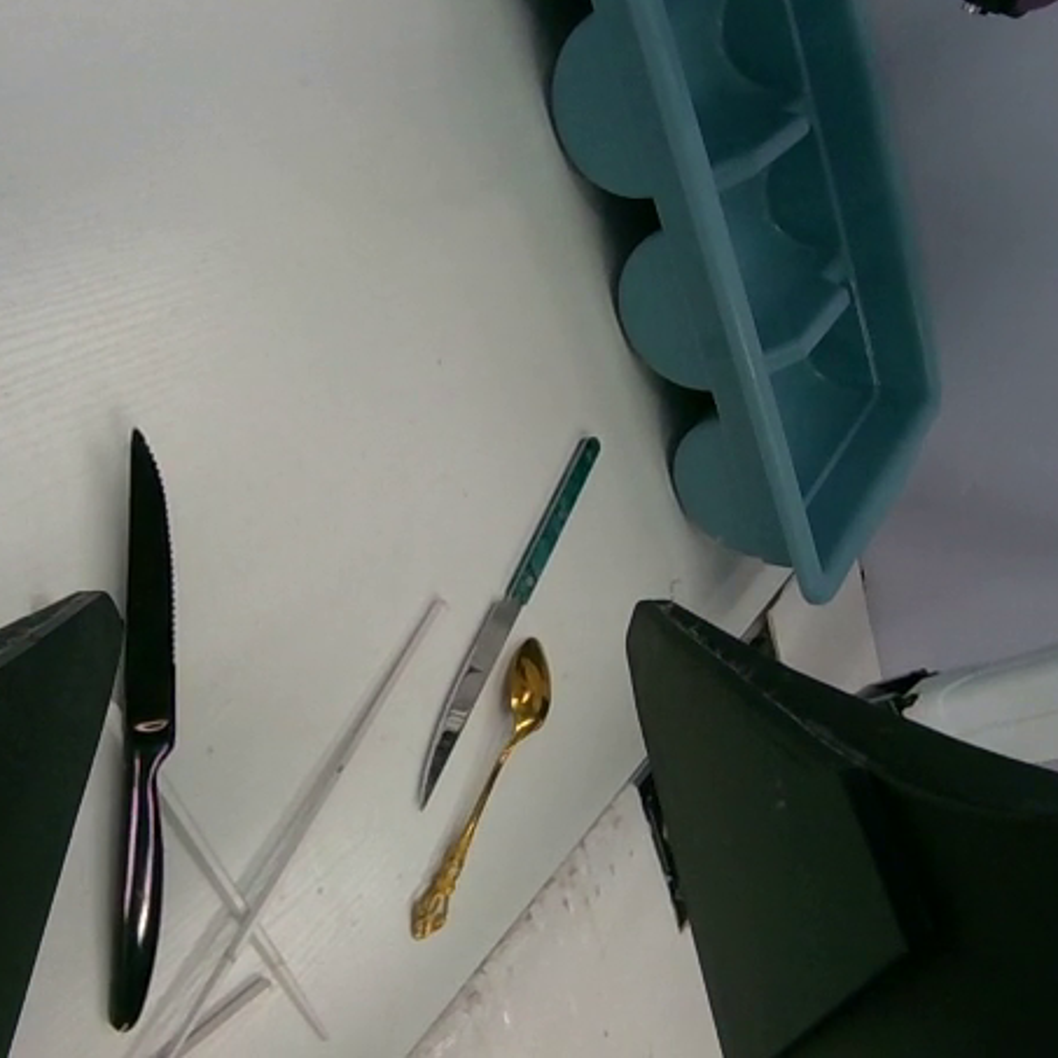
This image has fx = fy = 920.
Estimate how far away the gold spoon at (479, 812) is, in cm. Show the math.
Actual size ≈ 15.3 cm
Edges: (430, 936), (543, 654)
Size in pixels = sqrt((543 - 430)^2 + (936 - 654)^2) = 304 px
Distance from the camera = focal length * actual size / size in pixels = 920 * 15.3 / 304 = 46.3 cm
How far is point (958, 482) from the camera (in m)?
0.746
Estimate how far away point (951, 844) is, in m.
0.064
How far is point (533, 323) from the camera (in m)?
0.506
